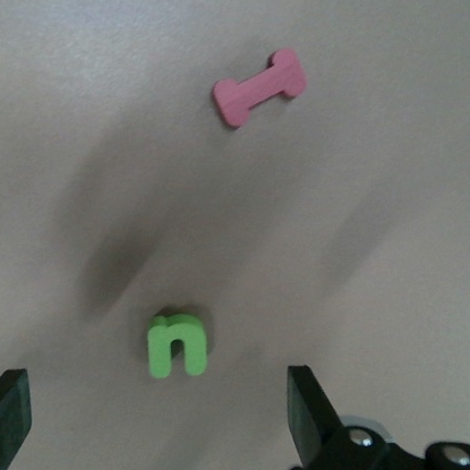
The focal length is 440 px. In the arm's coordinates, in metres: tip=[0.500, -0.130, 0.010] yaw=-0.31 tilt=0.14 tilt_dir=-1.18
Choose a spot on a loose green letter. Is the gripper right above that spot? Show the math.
Loose green letter: pixel (195, 339)
Where the gripper would land: (158, 358)
Error right in the picture ≈ 0.015 m
Error up in the picture ≈ 0.007 m
Picture right, in the arm's axes = (cos(yaw), sin(yaw)) = (cos(-0.31), sin(-0.31)) = (0.952, -0.305)
Picture up, in the arm's axes = (-sin(yaw), cos(yaw)) = (0.305, 0.952)
Move = error right × picture right + error up × picture up = 0.015 × (0.952, -0.305) + 0.007 × (0.305, 0.952) = (0.016, 0.002) m
Goal = tip + move = (0.500, -0.130) + (0.016, 0.002) = (0.516, -0.128) m
Distance to move = √(0.016² + 0.002²) = 0.016 m
Lined up (within 0.02 m)? 0.016 < 0.02, so yes
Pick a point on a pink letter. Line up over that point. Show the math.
Pink letter: pixel (259, 87)
Where the gripper would land: (158, 358)
Error right in the picture ≈ 0.039 m
Error up in the picture ≈ 0.103 m
Picture right, in the arm's axes = (cos(yaw), sin(yaw)) = (cos(-0.31), sin(-0.31)) = (0.952, -0.305)
Picture up, in the arm's axes = (-sin(yaw), cos(yaw)) = (0.305, 0.952)
Move = error right × picture right + error up × picture up = 0.039 × (0.952, -0.305) + 0.103 × (0.305, 0.952) = (0.069, 0.086) m
Goal = tip + move = (0.500, -0.130) + (0.069, 0.086) = (0.569, -0.044) m
Distance to move = √(0.069² + 0.086²) = 0.110 m
Lined up before the move (within 0.02 m)? 0.110 ≥ 0.02, so no
